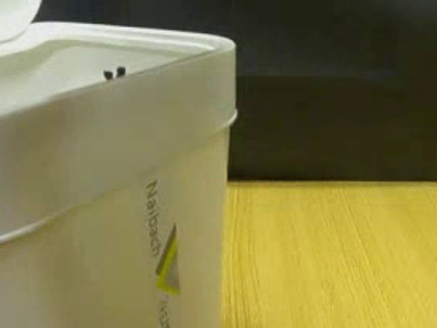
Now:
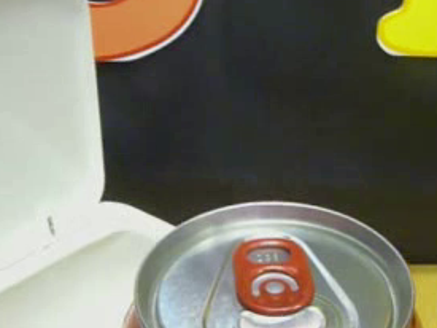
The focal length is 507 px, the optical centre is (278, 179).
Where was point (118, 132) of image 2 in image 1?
hidden
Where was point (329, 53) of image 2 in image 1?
out of view
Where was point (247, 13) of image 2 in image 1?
out of view
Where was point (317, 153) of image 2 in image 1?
hidden
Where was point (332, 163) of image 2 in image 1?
[245, 56]
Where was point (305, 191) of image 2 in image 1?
hidden
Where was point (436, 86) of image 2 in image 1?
out of view
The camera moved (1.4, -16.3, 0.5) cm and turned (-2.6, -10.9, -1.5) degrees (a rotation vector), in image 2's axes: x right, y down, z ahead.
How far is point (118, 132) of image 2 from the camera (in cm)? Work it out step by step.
Same point in image 1: hidden, so can't triangulate
Estimated depth ≈ 53.7 cm
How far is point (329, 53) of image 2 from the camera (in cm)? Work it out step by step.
Same point in image 1: out of view, so can't triangulate
Estimated depth ≈ 48.4 cm
